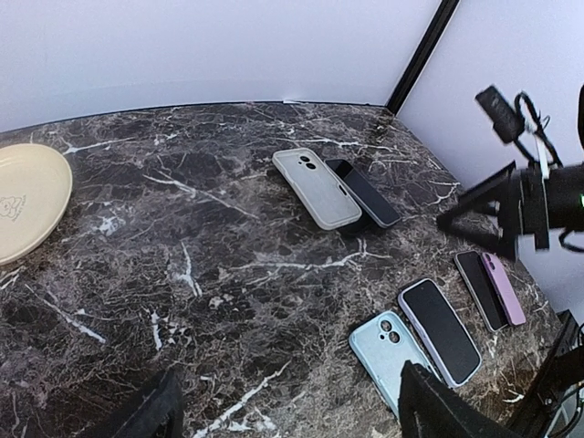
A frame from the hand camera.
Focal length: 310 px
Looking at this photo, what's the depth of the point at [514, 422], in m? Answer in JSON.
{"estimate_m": 0.295}

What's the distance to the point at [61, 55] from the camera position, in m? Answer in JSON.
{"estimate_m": 0.358}

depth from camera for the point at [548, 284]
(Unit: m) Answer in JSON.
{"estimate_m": 0.538}

